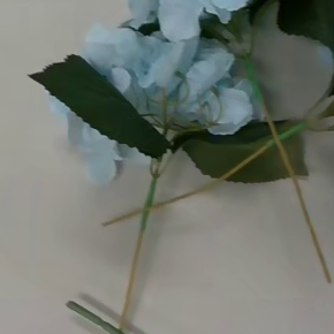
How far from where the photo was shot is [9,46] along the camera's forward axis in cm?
43.3

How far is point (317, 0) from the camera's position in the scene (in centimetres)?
34.4

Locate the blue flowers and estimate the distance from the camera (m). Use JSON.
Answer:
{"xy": [198, 14], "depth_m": 0.301}

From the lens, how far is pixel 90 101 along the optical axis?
0.919 ft

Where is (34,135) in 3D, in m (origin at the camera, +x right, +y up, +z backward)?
(-0.122, 0.029, -0.408)

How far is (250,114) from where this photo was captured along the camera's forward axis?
0.34 metres

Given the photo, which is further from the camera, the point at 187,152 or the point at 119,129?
the point at 187,152

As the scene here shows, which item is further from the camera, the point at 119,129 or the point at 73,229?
the point at 73,229

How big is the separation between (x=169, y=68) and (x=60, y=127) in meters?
0.14

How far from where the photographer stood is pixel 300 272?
354 millimetres

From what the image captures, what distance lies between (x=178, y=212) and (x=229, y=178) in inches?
2.00

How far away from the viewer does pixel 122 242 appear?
375mm

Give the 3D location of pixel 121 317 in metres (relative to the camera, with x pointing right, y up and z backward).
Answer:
(-0.037, -0.120, -0.362)

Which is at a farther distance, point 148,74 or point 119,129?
point 148,74

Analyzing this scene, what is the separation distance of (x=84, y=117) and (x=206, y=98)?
106 millimetres

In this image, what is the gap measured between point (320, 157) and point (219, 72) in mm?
115

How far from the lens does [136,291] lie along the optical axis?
365 mm

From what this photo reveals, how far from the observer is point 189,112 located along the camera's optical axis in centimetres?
34.1
